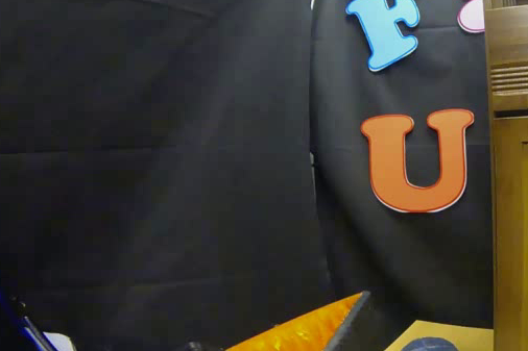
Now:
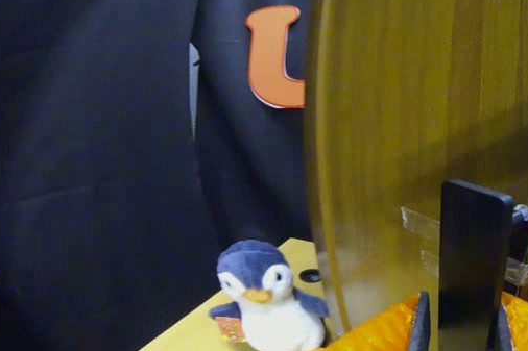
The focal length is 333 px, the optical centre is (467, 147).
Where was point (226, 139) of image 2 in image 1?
[352, 236]
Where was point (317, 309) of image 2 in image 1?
out of view
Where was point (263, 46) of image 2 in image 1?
[382, 154]
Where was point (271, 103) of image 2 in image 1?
[396, 207]
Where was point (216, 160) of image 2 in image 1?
[341, 255]
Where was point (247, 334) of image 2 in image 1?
out of view
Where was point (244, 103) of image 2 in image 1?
[367, 207]
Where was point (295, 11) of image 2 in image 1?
[410, 121]
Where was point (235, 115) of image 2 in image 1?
[358, 216]
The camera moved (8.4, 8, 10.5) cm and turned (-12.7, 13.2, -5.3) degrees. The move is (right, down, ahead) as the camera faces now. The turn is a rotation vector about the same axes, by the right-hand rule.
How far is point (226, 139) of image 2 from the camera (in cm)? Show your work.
Match in image 1: (352, 236)
Lens distortion: too large to triangulate
Depth by eye ≈ 68.6 cm
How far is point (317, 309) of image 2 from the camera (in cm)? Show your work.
Match in image 1: out of view, so can't triangulate
Depth by eye ≈ 36.9 cm
